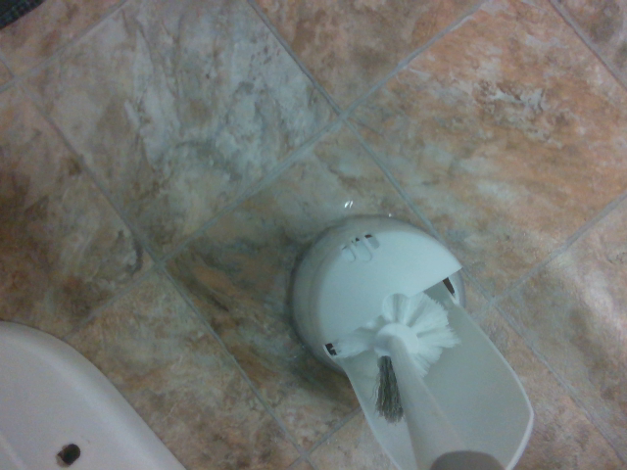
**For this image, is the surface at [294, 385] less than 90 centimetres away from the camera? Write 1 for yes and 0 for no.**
1

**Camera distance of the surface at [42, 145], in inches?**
It's 15.8 inches away.

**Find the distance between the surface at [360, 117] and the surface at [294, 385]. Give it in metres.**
Somewhere around 0.185 metres.

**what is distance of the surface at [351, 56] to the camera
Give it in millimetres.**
Estimated at 405 millimetres.

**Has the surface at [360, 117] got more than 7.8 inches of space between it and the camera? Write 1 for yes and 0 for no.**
1

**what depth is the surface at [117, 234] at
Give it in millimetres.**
The surface at [117, 234] sits about 397 millimetres away.

